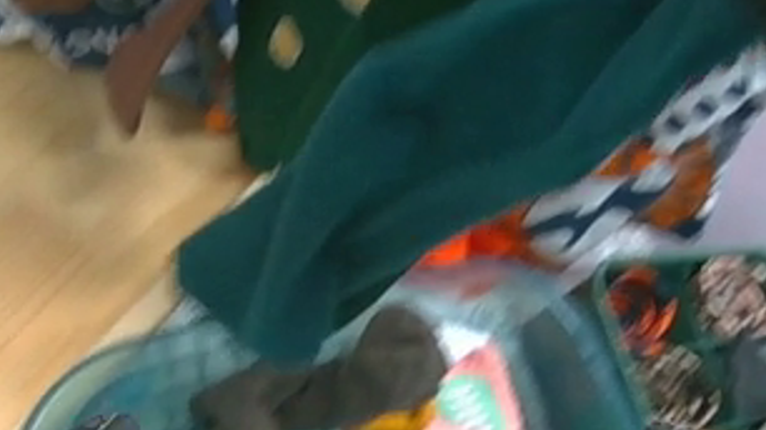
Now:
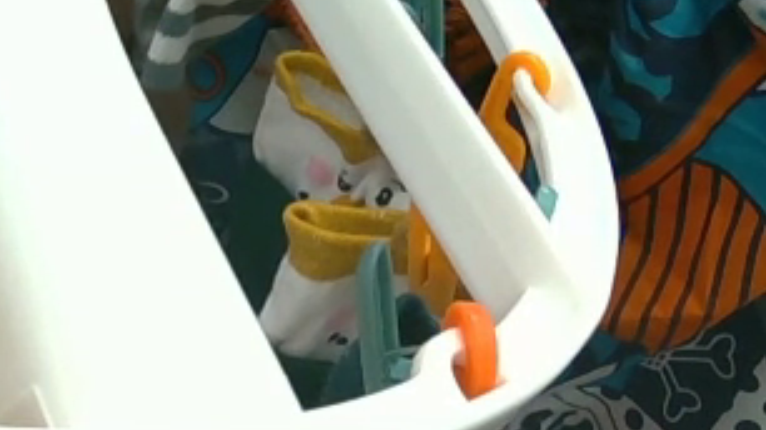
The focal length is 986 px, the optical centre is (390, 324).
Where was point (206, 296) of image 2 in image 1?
out of view
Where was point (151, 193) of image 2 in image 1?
out of view
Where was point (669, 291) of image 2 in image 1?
out of view
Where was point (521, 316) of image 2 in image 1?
out of view
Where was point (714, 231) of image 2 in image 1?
out of view
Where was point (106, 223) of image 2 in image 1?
out of view
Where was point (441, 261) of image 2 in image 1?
out of view
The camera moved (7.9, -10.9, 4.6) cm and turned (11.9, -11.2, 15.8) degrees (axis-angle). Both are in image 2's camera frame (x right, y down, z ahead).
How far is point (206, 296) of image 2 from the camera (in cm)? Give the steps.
In image 1: out of view, so can't triangulate
Estimated depth ≈ 9.9 cm
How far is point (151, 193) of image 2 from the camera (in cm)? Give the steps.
In image 1: out of view, so can't triangulate
Estimated depth ≈ 10.1 cm
